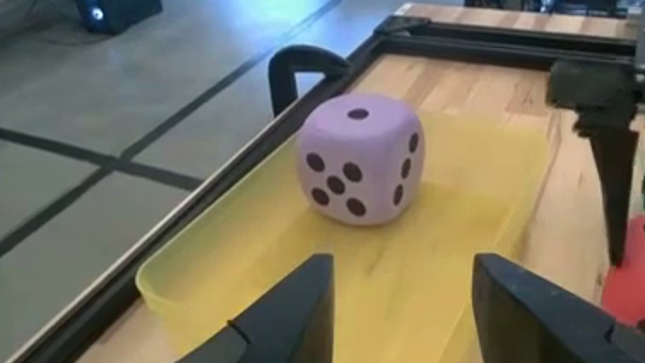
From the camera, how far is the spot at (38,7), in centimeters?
387.7
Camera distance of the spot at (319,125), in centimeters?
42.5
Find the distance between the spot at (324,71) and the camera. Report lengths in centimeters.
64.2
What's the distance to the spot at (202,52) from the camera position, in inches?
123.0
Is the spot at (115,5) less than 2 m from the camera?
no
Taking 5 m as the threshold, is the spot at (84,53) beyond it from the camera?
no
